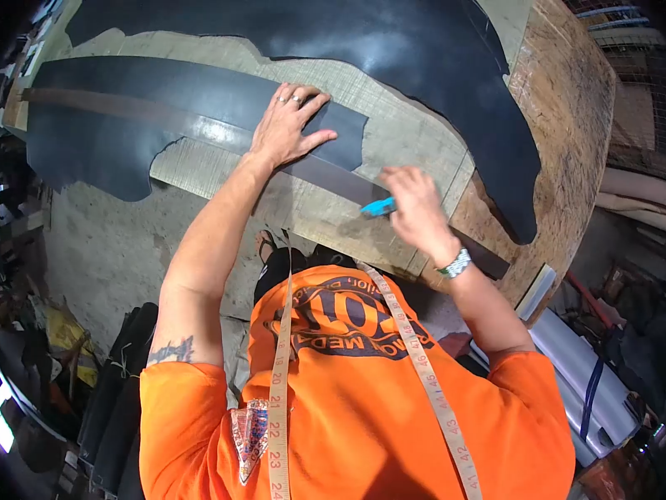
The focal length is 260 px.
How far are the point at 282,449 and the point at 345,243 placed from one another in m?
0.389

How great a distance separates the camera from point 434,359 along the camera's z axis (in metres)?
0.227

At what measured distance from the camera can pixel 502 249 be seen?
1.799ft

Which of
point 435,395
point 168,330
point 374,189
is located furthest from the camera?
point 374,189

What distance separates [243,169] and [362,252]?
10.72 inches

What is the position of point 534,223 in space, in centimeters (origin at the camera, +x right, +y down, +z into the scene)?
(53.9, -7.9, 52.9)

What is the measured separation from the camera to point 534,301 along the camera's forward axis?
1.910ft

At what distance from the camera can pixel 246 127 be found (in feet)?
1.323

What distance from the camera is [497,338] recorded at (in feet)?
0.979

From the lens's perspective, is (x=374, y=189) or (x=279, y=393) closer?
(x=279, y=393)

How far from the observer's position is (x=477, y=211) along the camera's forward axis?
509mm

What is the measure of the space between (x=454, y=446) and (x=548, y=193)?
2.307 ft

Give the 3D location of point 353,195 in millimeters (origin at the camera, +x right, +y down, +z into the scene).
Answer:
(37, -98, 457)

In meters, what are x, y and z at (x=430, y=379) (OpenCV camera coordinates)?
(0.087, 0.116, 0.196)

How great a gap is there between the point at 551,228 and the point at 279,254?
1.256 meters

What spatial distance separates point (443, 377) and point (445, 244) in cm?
21.1

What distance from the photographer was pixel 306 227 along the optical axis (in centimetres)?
47.4

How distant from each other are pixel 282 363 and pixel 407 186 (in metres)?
0.301

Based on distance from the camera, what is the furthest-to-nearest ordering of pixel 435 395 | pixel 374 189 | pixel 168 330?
pixel 374 189
pixel 168 330
pixel 435 395

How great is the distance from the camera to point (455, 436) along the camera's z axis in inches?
5.50

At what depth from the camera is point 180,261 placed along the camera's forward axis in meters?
0.258

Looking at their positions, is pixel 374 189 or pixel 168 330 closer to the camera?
pixel 168 330

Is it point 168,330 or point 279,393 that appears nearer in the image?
point 279,393
